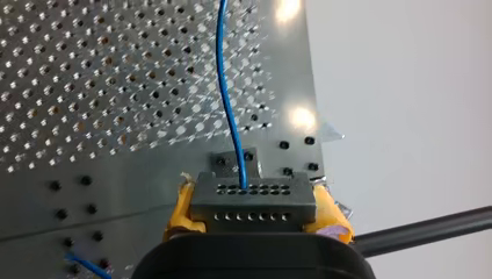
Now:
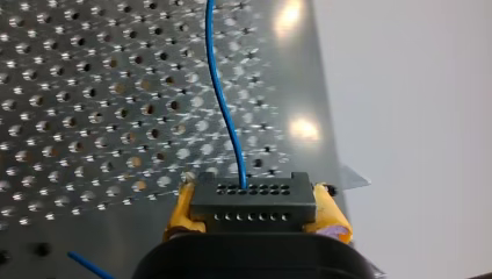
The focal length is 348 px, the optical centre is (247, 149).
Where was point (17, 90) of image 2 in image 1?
[69, 56]
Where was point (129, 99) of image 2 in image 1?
[154, 65]
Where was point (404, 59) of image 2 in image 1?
[372, 38]
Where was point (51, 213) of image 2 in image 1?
[95, 152]
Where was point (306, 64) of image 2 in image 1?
[293, 40]
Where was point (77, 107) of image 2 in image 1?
[115, 70]
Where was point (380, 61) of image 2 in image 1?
[353, 38]
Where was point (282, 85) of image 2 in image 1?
[274, 56]
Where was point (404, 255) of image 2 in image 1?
[371, 197]
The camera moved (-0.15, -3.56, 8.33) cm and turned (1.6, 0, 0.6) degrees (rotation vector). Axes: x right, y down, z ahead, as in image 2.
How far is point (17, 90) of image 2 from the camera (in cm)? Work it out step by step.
Same point in image 1: (69, 56)
Lens distortion: small
With the camera's turn undone = (69, 56) rotated by (-1.6, 0, -0.6) degrees = (69, 68)
Parallax in x = 69 − 17 = 52 px
Pixels from centre = 69 − 247 = -178 px
Depth = (focal length × move right − pixels from centre × move ahead) ÷ parallax = (348 × (-0.15) − (-178) × 8.33) ÷ 52 = (-52.2 − (-1482.74)) ÷ 52 = 1430.54 ÷ 52 = 27.5 cm
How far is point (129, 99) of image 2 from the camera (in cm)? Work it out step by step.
Same point in image 1: (154, 65)
Lens distortion: small
With the camera's turn undone = (154, 65) rotated by (-1.6, 0, -0.6) degrees = (154, 76)
Parallax in x = 154 − 129 = 25 px
Pixels from centre = 154 − 247 = -93 px
Depth = (focal length × move right − pixels from centre × move ahead) ÷ parallax = (348 × (-0.15) − (-93) × 8.33) ÷ 25 = (-52.2 − (-774.69)) ÷ 25 = 722.49 ÷ 25 = 28.9 cm
